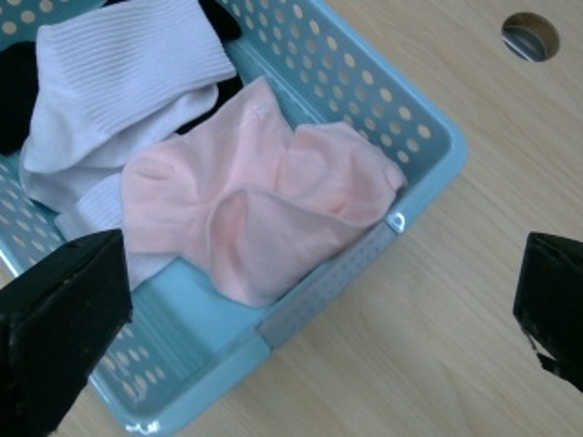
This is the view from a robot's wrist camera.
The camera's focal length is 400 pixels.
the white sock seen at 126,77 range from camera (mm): 248
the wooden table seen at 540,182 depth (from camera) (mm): 295
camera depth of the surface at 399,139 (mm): 241
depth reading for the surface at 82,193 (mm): 259
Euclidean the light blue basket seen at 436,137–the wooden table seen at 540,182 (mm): 133
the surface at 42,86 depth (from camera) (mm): 234
